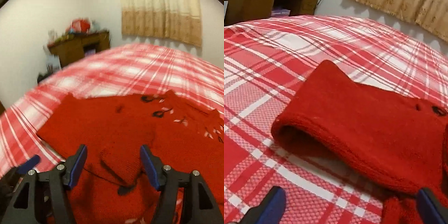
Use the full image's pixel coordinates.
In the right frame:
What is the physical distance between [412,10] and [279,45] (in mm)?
1937

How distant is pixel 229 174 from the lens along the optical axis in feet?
0.35

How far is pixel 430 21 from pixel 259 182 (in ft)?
7.17

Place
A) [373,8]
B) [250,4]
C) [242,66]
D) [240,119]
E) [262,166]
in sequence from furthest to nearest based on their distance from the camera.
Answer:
[373,8], [250,4], [242,66], [240,119], [262,166]

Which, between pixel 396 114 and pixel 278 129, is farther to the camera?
pixel 396 114

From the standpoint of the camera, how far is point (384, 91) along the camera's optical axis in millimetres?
276

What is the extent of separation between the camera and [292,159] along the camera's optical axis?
0.14 meters

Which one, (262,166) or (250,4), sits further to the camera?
(250,4)

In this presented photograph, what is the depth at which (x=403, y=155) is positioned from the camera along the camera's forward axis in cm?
14.9

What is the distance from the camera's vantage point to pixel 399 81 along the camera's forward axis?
338 millimetres

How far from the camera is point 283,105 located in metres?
0.18

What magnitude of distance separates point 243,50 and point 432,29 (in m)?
2.06

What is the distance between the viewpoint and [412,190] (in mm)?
124

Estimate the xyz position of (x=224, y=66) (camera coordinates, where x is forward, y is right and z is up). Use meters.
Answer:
(0.204, -0.143, 0.063)

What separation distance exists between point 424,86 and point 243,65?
345 mm

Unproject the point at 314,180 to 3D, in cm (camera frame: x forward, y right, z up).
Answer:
(12.6, -1.6, -4.9)

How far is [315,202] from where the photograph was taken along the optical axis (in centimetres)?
11.3
